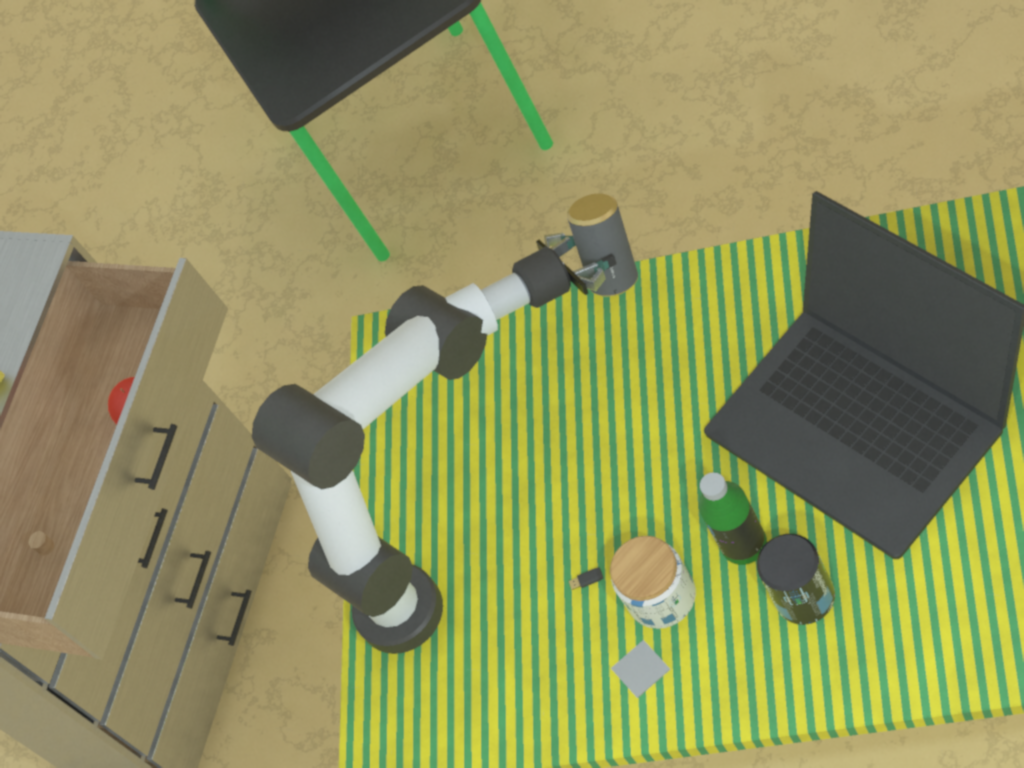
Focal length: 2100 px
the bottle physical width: 0.06m
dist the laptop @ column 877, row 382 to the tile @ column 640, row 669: 0.47m
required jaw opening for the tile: 0.05m
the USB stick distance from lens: 2.65m
